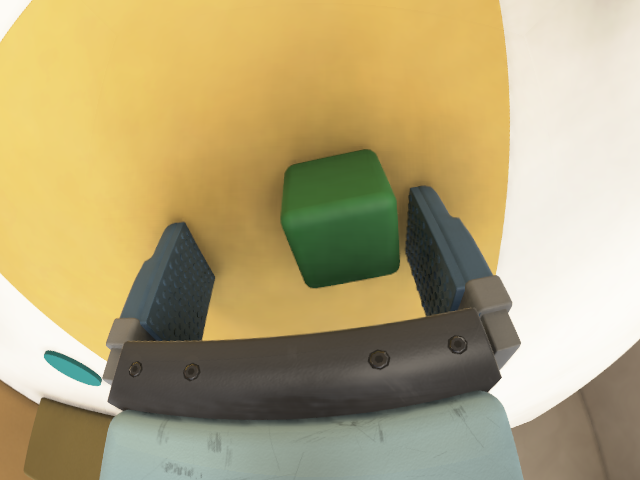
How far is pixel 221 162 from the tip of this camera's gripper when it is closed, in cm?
4.7

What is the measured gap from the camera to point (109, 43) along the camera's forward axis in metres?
0.068

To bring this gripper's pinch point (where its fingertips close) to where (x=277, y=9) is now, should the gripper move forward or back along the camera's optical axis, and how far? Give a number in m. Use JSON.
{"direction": "back", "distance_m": 0.061}

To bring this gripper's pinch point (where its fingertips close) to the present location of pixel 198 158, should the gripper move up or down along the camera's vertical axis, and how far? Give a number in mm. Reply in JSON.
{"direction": "up", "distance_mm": 29}

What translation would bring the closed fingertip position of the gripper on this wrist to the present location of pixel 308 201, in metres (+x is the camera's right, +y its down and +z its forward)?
(0.005, -0.010, -0.046)

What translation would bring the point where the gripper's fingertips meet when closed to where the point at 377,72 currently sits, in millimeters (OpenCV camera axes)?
(27, -52, -46)

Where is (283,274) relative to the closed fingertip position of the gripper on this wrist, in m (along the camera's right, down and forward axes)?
(-0.009, 0.018, 0.016)

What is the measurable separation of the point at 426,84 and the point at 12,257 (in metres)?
0.260

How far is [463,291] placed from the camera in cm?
7.8

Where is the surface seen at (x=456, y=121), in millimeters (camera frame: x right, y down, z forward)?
(50, -43, 97)

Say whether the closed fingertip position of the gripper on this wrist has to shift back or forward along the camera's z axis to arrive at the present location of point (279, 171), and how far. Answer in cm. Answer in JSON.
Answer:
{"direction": "back", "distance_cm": 2.2}

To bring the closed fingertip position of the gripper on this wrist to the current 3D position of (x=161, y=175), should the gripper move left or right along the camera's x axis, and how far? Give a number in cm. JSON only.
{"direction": "left", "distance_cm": 5.4}

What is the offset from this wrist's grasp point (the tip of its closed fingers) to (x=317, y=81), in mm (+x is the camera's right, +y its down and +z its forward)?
(8, -49, -44)

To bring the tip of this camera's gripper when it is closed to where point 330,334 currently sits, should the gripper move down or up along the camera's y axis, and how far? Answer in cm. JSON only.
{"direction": "down", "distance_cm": 2.3}

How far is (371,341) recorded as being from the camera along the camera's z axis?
6.3 cm

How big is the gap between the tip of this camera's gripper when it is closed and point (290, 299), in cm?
4.6

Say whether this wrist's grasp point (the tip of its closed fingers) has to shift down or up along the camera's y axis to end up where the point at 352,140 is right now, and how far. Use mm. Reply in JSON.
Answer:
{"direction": "up", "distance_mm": 34}

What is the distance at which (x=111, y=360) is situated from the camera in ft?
0.240

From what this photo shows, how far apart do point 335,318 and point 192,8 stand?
167 mm

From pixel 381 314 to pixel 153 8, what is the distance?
0.185 metres
